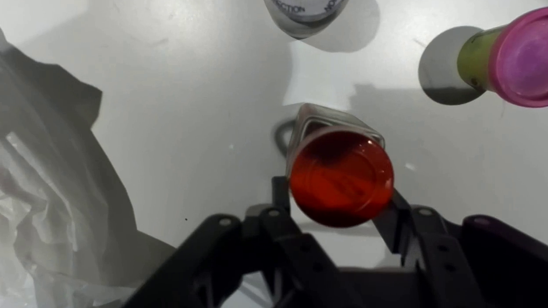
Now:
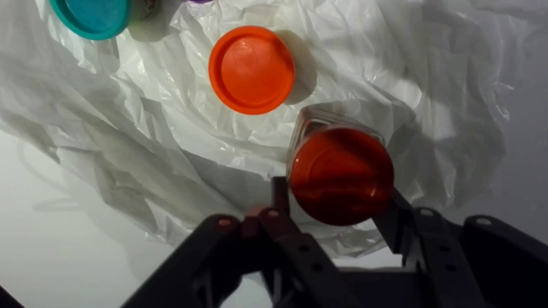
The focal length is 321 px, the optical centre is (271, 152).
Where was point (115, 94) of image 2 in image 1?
out of view
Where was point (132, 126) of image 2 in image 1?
out of view
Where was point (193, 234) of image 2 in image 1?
on the gripper
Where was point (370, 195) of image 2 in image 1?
moved
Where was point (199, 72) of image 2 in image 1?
out of view
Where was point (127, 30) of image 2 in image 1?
out of view
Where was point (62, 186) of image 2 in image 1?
out of view
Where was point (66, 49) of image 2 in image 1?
out of view
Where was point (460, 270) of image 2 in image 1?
on the gripper
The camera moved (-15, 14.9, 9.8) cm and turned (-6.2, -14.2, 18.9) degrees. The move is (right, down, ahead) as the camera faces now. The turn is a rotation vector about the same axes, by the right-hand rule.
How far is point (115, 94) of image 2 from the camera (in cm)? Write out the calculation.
Same point in image 1: out of view, so can't triangulate
Estimated depth ≈ 25.5 cm
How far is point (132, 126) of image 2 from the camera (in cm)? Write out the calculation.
Same point in image 1: out of view, so can't triangulate
Estimated depth ≈ 25.2 cm
